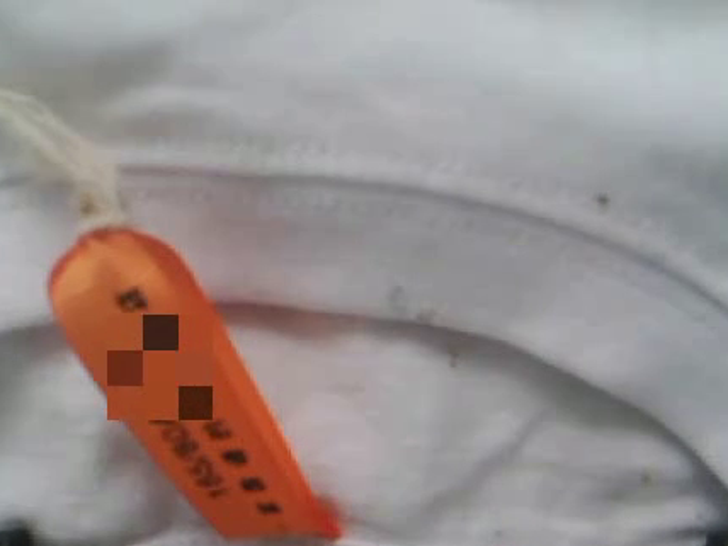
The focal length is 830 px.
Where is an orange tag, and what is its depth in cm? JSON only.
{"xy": [140, 324], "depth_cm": 10.0}
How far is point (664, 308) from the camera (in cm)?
11.3
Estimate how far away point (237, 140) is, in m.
0.11
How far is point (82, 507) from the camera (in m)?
0.13
